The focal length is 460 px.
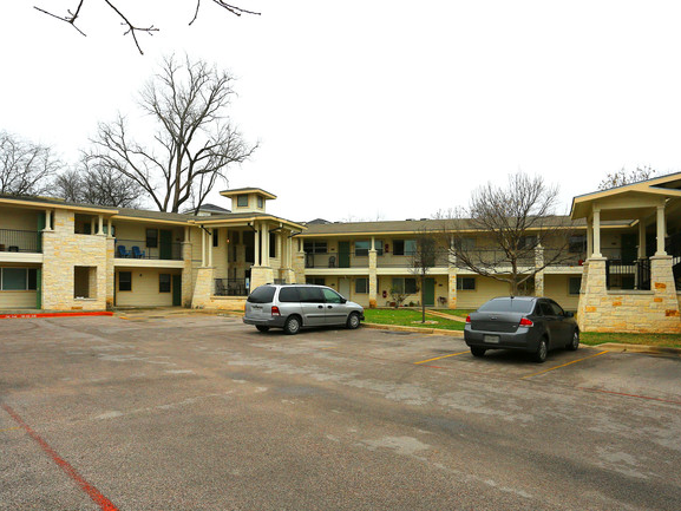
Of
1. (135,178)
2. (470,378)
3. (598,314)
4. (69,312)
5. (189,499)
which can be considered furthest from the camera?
(135,178)

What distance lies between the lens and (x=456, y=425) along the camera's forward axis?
592 centimetres

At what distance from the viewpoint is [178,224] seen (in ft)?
97.8

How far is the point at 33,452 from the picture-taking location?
4516 millimetres

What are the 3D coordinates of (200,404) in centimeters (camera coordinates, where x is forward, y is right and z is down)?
(657, -202, 213)

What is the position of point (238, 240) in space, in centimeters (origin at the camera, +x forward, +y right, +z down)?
(3166, -701, -105)

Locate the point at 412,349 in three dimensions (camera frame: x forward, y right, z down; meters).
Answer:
(12.77, 1.97, 2.59)

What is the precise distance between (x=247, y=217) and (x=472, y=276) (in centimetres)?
1662

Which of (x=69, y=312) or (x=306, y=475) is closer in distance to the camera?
(x=306, y=475)

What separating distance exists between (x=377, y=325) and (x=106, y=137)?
32.8 m

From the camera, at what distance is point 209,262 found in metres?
28.7

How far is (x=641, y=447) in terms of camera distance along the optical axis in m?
5.31

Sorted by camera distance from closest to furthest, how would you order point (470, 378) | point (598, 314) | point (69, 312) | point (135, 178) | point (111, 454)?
point (111, 454), point (470, 378), point (598, 314), point (69, 312), point (135, 178)

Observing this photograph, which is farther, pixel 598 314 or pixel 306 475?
pixel 598 314

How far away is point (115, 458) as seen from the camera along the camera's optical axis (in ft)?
14.5

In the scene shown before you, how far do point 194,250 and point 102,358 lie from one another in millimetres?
20692

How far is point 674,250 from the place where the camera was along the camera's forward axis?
21366 mm

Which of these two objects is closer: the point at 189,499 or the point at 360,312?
the point at 189,499

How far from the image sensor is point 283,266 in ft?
104

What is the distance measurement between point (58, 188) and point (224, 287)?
28.2 meters

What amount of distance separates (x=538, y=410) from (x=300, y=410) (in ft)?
11.4

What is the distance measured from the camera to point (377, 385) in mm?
8246

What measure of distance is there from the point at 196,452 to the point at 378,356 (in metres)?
7.26
